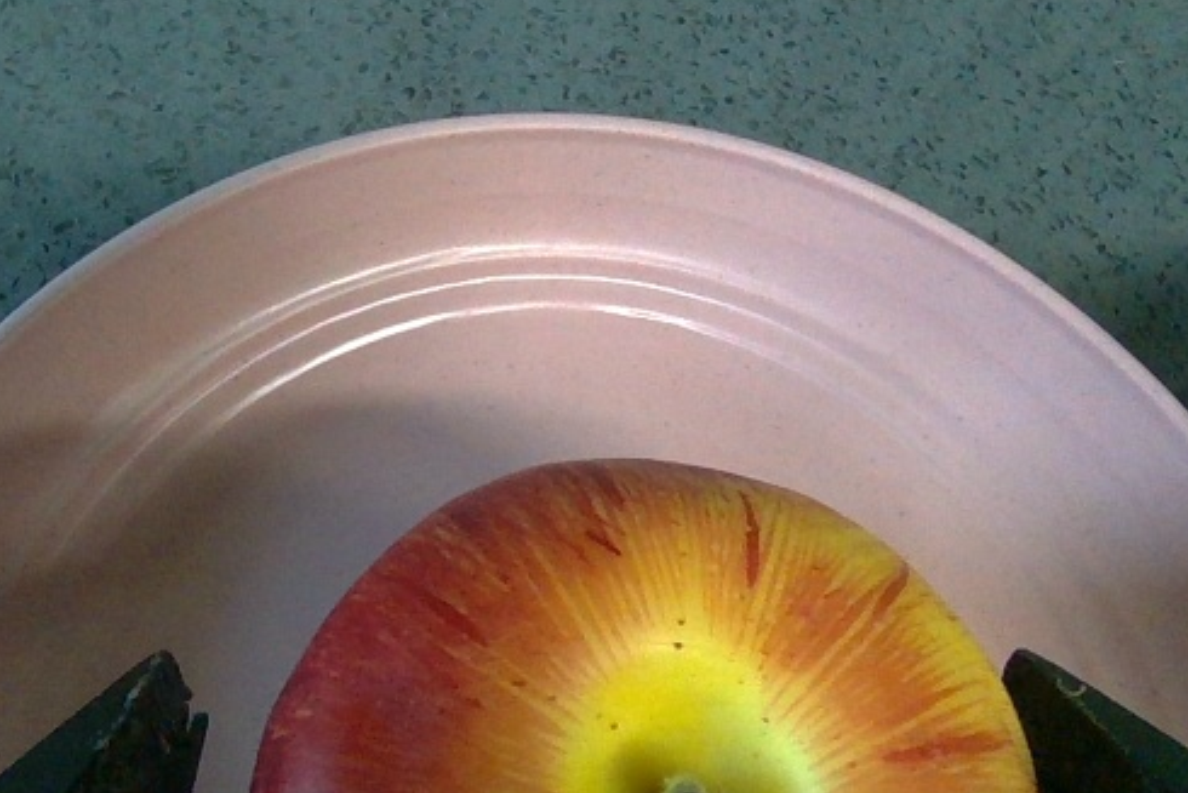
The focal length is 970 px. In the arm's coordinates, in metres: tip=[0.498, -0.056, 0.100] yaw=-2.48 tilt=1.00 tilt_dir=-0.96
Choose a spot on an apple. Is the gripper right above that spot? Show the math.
Apple: at (684, 767)
Where the gripper would land: (573, 666)
Error right in the picture ≈ 0.003 m
Error up in the picture ≈ -0.015 m
Picture right, in the arm's axes = (cos(yaw), sin(yaw)) = (cos(-2.48), sin(-2.48)) = (-0.789, -0.614)
Picture up, in the arm's axes = (-sin(yaw), cos(yaw)) = (0.614, -0.789)
Move = error right × picture right + error up × picture up = 0.003 × (-0.789, -0.614) + (-0.015) × (0.614, -0.789) = (-0.012, 0.010) m
Target = tip + move = (0.498, -0.056) + (-0.012, 0.010) = (0.486, -0.046) m
Distance to move = √((-0.012)² + 0.010²) = 0.016 m
Lined up (within 0.02 m)? 0.016 < 0.02, so yes
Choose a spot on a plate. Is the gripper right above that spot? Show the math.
Plate: at (444, 331)
Where the gripper would land: (573, 666)
Error right in the picture ≈ -0.014 m
Error up in the picture ≈ 0.057 m
Picture right, in the arm's axes = (cos(yaw), sin(yaw)) = (cos(-2.48), sin(-2.48)) = (-0.789, -0.614)
Picture up, in the arm's axes = (-sin(yaw), cos(yaw)) = (0.614, -0.789)
Move = error right × picture right + error up × picture up = -0.014 × (-0.789, -0.614) + 0.057 × (0.614, -0.789) = (0.046, -0.036) m
Target = tip + move = (0.498, -0.056) + (0.046, -0.036) = (0.544, -0.092) m
Distance to move = √(0.046² + (-0.036)²) = 0.058 m
Lined up (within 0.02 m)? 0.058 ≥ 0.02, so no
